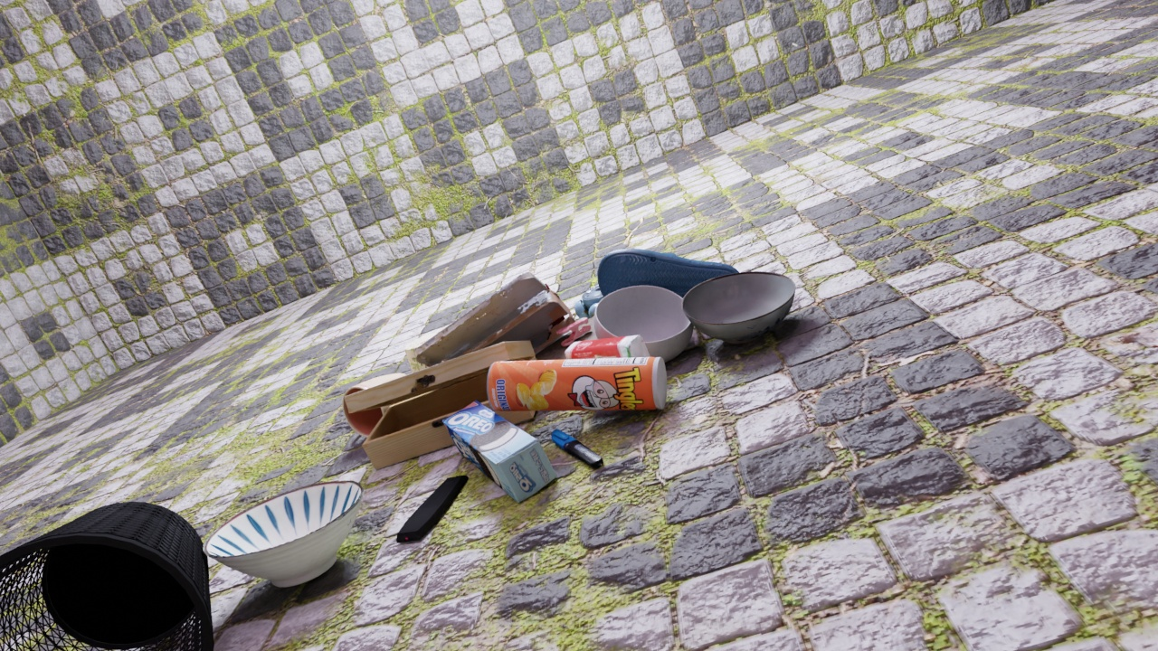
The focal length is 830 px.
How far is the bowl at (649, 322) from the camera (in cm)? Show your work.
Opposite edges: (596, 304), (692, 337)
True span across the line of sight ~ 13.8 cm
Span in the image = sqrt((692 - 596)**2 + (337 - 304)**2) = 102 px
Distance = focal length * true span / span in the image = 830 * 13.8 / 102 = 112.3 cm
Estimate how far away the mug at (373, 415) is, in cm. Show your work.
Opposite edges: (400, 372), (363, 437)
True span across the line of sight ~ 11.8 cm
Span in the image = sqrt((400 - 363)**2 + (437 - 372)**2) = 75 px
Distance = focal length * true span / span in the image = 830 * 11.8 / 75 = 130.6 cm
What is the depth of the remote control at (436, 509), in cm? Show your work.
Opposite edges: (465, 475), (403, 542)
True span across the line of sight ~ 10.6 cm
Span in the image = sqrt((465 - 403)**2 + (542 - 475)**2) = 91 px
Distance = focal length * true span / span in the image = 830 * 10.6 / 91 = 96.7 cm
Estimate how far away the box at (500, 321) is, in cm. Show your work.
Opposite edges: (414, 370), (543, 283)
True span across the line of sight ~ 23.4 cm
Span in the image = sqrt((543 - 414)**2 + (370 - 283)**2) = 156 px
Distance = focal length * true span / span in the image = 830 * 23.4 / 156 = 124.5 cm
